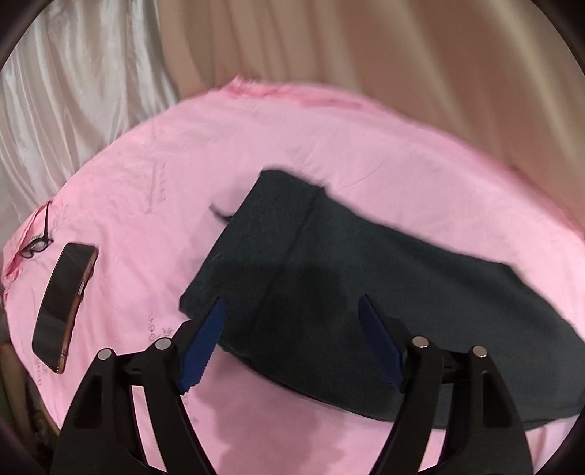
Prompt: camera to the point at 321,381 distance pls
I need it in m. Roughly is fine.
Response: approximately 0.12 m

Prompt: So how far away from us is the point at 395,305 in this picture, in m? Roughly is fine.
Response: approximately 0.15 m

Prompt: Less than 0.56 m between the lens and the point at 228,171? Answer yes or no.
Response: yes

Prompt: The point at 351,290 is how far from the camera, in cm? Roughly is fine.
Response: approximately 16 cm

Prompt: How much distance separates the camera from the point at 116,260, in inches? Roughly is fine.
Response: approximately 7 in

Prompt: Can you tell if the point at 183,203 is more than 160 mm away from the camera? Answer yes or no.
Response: yes

